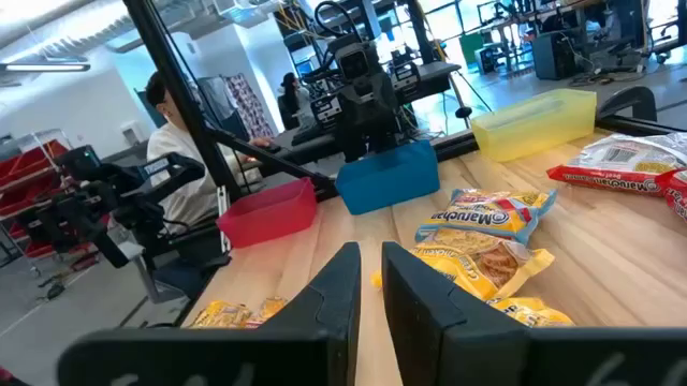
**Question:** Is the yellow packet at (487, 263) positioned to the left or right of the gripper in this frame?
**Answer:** Right

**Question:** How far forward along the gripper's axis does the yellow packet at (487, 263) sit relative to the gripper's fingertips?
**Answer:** 182 mm

